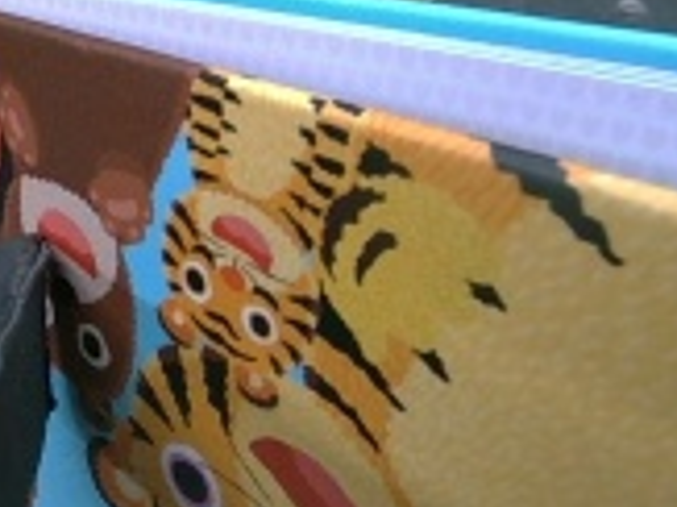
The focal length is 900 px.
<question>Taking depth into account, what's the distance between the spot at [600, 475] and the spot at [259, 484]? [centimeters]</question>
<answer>~3.3 cm</answer>
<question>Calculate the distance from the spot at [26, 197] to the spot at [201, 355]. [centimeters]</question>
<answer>~2.8 cm</answer>
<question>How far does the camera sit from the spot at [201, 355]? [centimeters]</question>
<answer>~8.5 cm</answer>
